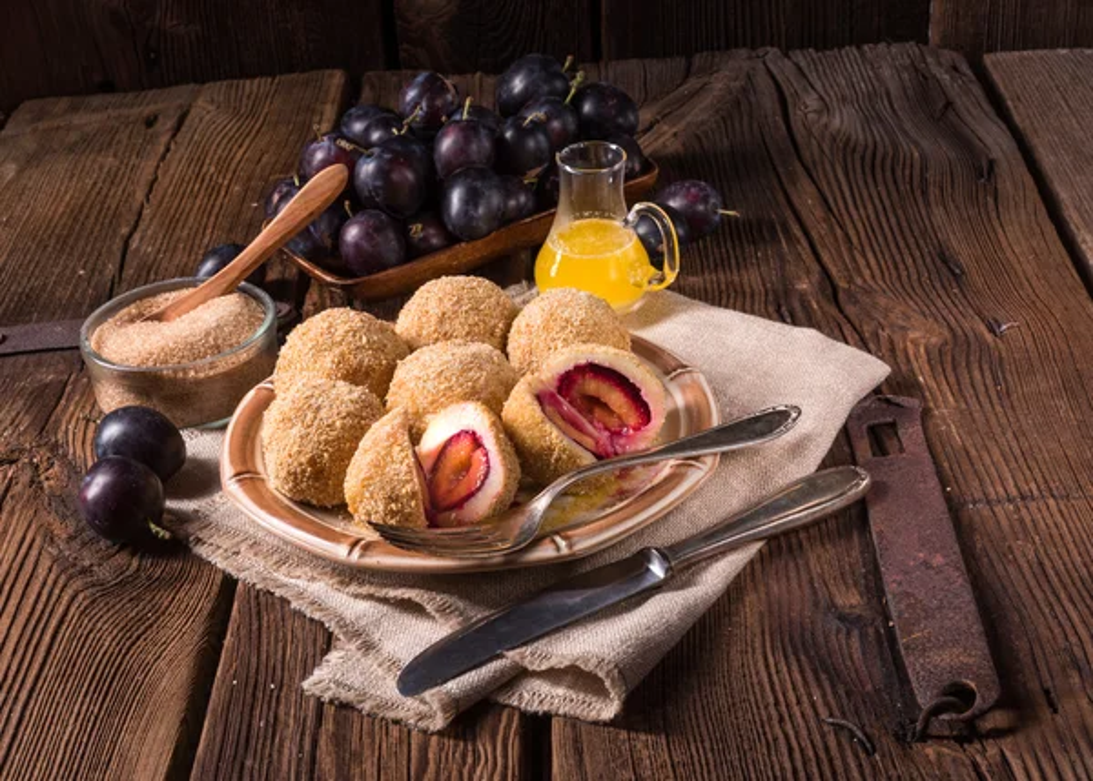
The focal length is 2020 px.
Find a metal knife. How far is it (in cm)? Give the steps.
Location: (627, 579)
Endpoints: (398, 681), (868, 474)
Span in pixels = √((868 − 398)² + (681 − 474)²) = 514 px
True span ≈ 22.7 cm
Distance from the camera = focal length × true span ÷ span in pixels = 2020 × 22.7 ÷ 514 = 89.2 cm
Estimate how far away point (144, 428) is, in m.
0.98
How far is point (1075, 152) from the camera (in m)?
1.32
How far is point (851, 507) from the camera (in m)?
0.96
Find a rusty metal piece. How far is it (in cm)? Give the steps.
Location: (920, 567)
Endpoints: (880, 395), (964, 720)
Span in pixels = √((964 − 880)² + (720 − 395)²) = 336 px
True span ≈ 15.0 cm
Distance from the camera = focal length × true span ÷ span in pixels = 2020 × 15.0 ÷ 336 = 90.2 cm
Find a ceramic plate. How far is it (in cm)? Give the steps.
Location: (560, 527)
Endpoints: (243, 508), (716, 465)
Span in pixels = √((716 − 243)² + (508 − 465)²) = 475 px
True span ≈ 21.9 cm
Distance from the camera = focal length × true span ÷ span in pixels = 2020 × 21.9 ÷ 475 = 93.1 cm
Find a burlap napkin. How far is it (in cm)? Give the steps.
Location: (602, 638)
Endpoints: (306, 681), (886, 370)
Span in pixels = √((886 − 306)² + (681 − 370)²) = 658 px
True span ≈ 29.6 cm
Distance from the camera = focal length × true span ÷ span in pixels = 2020 × 29.6 ÷ 658 = 90.9 cm
